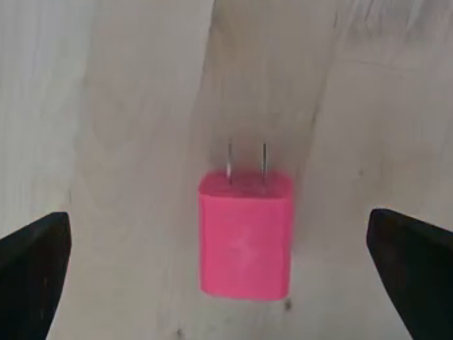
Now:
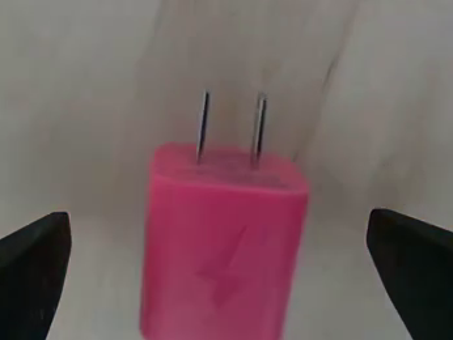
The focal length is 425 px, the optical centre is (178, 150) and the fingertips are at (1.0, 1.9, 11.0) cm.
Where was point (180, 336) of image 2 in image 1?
[223, 288]
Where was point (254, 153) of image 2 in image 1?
[264, 177]
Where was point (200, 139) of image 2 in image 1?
[229, 170]
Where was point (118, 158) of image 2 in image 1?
[180, 183]
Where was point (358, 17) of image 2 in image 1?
[328, 82]
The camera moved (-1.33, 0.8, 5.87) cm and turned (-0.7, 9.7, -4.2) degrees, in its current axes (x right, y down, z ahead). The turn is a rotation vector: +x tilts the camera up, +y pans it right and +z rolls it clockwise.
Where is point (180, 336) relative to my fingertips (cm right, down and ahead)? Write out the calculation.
Same point in image 1: (223, 288)
Lens distortion: small
With the camera's turn undone = (223, 288) rotated by (0.7, -9.7, 4.2) degrees = (141, 282)
Parallax in y = 282 - 336 = -54 px
Pixels from centre = 282 - 150 = 132 px
Depth = (focal length * move down - pixels from centre * move ahead) / parallax = (425 * 0.8 - 132 * 5.87) / (-54) = (340 - 774.84) / (-54) = -434.84 / (-54) = 8.1 cm
Right of the camera = (x - centre x) * depth / focal length = (180 - 178) * 8.1 / 425 = 0.0 cm
Down from the camera = (y - centre y) * depth / focal length = (336 - 150) * 8.1 / 425 = 3.5 cm
From the fingertips = (right, down, depth) - fingertips = (0.0, 3.5, 8.1) - (1.0, 1.9, 11.0) = (-1.0, 1.6, -2.9) cm
Between the fingers? maybe
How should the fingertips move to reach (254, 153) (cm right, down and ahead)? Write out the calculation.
Same point in image 1: (264, 177)
Lens distortion: small
With the camera's turn undone = (264, 177) rotated by (0.7, -9.7, 4.2) degrees = (189, 175)
Parallax in x = 189 - 254 = -65 px
Pixels from centre = 189 - 178 = 11 px
Depth = (focal length * move right - pixels from centre * move ahead) / parallax = (425 * (-1.33) - 11 * 5.87) / (-65) = (-565.25 - 64.57) / (-65) = -629.82 / (-65) = 9.7 cm
Right of the camera = (x - centre x) * depth / focal length = (254 - 178) * 9.7 / 425 = 1.7 cm
Down from the camera = (y - centre y) * depth / focal length = (153 - 150) * 9.7 / 425 = 0.1 cm
From the fingertips = (right, down, depth) - fingertips = (1.7, 0.1, 9.7) - (1.0, 1.9, 11.0) = (0.7, -1.8, -1.3) cm
Between the fingers? no
